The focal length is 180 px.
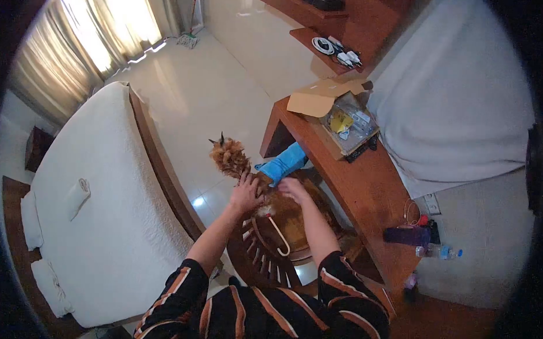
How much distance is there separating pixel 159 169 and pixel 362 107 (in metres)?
1.251

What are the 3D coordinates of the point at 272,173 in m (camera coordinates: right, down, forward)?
(0.004, 0.016, 0.680)

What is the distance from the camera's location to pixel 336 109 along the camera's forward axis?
2.341 ft

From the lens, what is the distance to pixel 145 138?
109.0 centimetres

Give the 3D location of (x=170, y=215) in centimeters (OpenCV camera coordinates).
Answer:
(-57.8, 26.8, 88.2)

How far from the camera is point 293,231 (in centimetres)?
101.1

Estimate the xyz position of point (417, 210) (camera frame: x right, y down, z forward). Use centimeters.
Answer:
(78.7, 22.1, 70.2)

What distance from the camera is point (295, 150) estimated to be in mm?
727

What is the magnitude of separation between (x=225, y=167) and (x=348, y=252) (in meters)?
0.617

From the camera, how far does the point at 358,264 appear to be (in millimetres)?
649

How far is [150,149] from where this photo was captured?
3.475 feet

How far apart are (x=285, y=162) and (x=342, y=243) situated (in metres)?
0.441

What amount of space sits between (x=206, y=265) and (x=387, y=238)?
758 mm

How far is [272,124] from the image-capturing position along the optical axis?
86.2 centimetres

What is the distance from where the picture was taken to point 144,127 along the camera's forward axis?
1167 millimetres

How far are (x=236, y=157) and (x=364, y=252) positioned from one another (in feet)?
2.207

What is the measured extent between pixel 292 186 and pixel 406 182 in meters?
0.616

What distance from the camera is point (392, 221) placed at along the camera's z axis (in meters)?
0.681
